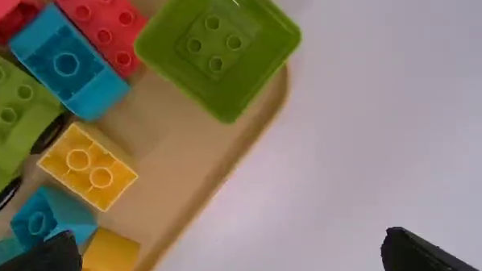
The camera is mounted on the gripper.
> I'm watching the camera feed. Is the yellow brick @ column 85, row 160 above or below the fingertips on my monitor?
The yellow brick @ column 85, row 160 appears above the fingertips in the camera image.
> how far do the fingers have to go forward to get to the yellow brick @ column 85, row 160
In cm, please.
Still 8.9cm.
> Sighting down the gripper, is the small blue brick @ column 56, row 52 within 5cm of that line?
no
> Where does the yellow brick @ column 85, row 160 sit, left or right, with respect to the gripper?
Going by the photo, left.
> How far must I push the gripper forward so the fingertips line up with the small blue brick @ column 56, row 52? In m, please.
0.103m from the fingertips.
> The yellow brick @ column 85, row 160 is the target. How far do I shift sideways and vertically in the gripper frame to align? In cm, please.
You'd move 8.7cm to the left and 2.4cm down.
